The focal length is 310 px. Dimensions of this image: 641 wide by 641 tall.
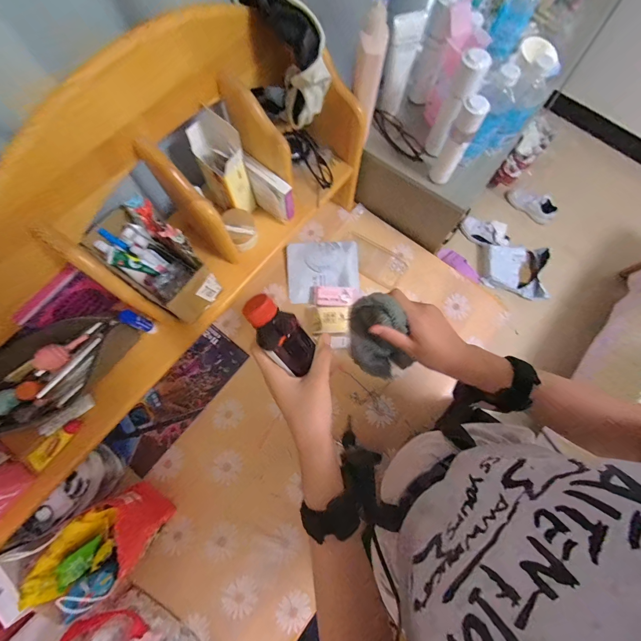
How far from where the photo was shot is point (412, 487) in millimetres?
383

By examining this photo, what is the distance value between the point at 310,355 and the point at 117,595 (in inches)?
20.49

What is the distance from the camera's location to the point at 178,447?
0.570 meters

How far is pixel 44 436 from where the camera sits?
0.443 metres

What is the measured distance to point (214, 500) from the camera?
54.8 cm

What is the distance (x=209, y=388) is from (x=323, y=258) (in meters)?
0.360

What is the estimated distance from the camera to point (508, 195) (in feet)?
4.989

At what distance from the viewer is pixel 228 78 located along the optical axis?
404 millimetres

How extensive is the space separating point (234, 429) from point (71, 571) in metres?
0.273

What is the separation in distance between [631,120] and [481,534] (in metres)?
2.212

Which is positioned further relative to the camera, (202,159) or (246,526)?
(246,526)

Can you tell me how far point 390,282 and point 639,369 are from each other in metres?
0.904

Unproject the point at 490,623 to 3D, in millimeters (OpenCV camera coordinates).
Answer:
(98, 174, 177)

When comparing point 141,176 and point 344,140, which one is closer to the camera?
point 141,176

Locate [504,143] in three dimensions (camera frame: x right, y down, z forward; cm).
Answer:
(34.5, -33.4, 57.7)

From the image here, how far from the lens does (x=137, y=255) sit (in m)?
0.443

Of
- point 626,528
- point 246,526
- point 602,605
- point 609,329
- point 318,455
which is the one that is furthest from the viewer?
point 609,329

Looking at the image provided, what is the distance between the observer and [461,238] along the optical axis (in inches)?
57.85

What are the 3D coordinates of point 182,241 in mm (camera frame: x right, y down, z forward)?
(-179, -102, 397)

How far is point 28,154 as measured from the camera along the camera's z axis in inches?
13.20

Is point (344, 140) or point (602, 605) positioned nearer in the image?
point (602, 605)

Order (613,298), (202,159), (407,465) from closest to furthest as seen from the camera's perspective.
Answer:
(407,465) < (202,159) < (613,298)

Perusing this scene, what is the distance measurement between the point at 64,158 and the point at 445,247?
1416mm
